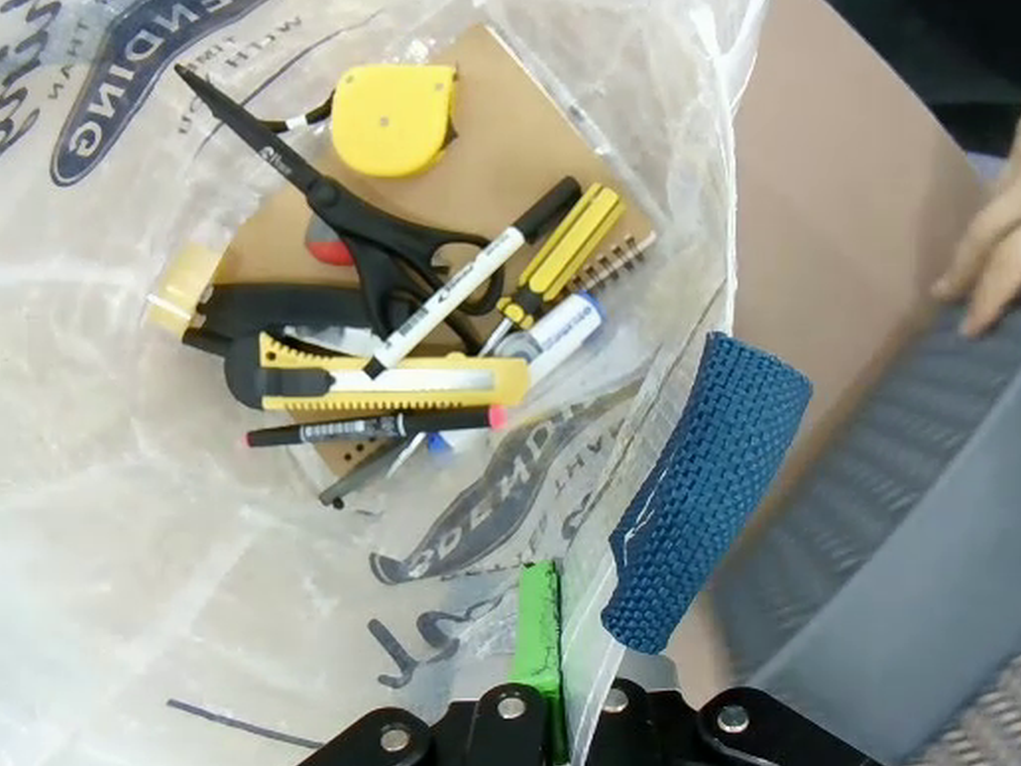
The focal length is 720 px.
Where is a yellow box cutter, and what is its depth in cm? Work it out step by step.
Pixel: (274, 374)
Opposite edges: (224, 368), (524, 396)
Span in the image = √((524 − 224)² + (396 − 368)²) = 301 px
Real span ≈ 13.6 cm
Depth = focal length × real span ÷ span in the image = 720 × 13.6 ÷ 301 = 32.5 cm
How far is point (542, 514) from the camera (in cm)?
20.3
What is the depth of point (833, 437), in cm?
36.1
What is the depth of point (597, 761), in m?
0.09
